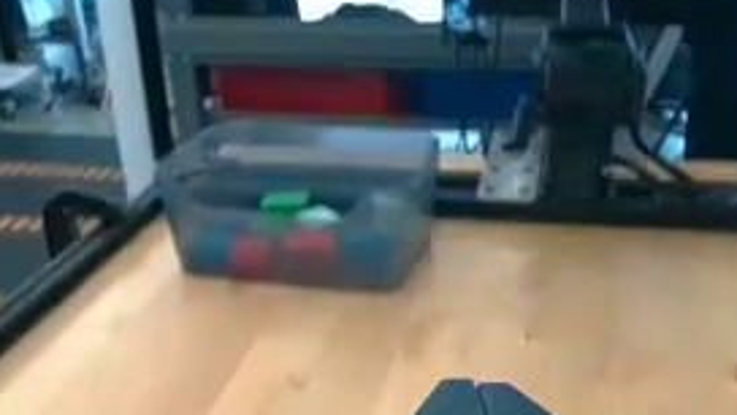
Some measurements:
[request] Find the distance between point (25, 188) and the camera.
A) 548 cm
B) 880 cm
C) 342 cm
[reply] C
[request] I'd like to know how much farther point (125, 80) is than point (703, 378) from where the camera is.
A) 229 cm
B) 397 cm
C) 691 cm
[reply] A
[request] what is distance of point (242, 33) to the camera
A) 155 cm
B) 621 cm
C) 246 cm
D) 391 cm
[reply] C
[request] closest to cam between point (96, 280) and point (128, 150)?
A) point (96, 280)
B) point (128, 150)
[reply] A
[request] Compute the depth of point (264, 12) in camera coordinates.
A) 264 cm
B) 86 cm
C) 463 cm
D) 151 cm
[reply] A
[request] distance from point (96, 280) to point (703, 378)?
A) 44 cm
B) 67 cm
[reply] A
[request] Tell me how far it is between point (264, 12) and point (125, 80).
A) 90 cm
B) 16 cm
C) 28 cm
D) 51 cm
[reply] D
